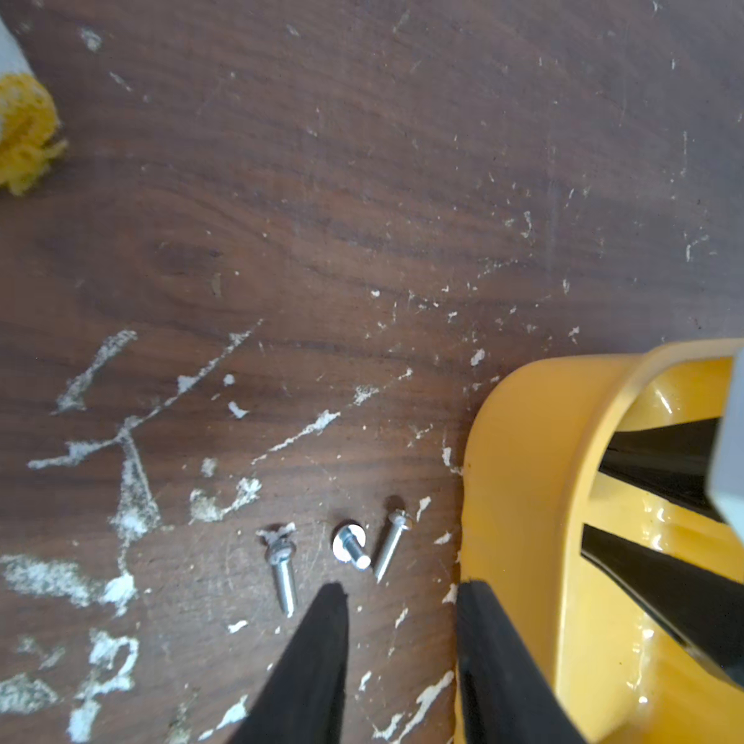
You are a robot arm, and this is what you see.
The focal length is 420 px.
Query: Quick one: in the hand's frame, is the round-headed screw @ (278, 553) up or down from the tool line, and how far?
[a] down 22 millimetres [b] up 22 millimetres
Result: [a] down 22 millimetres
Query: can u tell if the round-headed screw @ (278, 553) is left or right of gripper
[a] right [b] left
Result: [b] left
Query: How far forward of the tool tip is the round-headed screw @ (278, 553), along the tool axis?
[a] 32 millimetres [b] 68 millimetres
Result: [a] 32 millimetres
